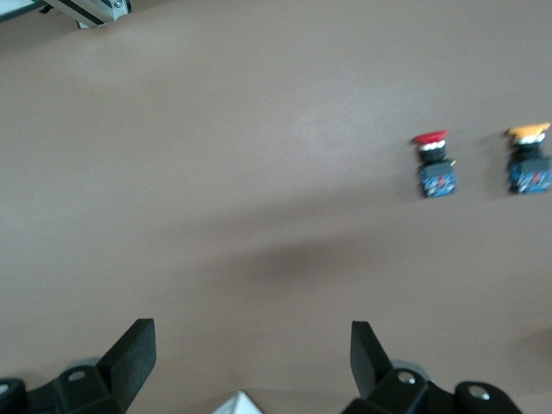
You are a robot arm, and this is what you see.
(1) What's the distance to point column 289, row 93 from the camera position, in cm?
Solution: 43.9 cm
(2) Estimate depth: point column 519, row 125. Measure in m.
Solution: 0.413 m
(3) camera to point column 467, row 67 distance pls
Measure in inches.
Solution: 16.2 in
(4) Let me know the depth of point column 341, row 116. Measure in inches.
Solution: 17.1 in
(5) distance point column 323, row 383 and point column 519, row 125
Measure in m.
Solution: 0.439 m
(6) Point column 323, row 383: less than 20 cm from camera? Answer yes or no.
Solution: No
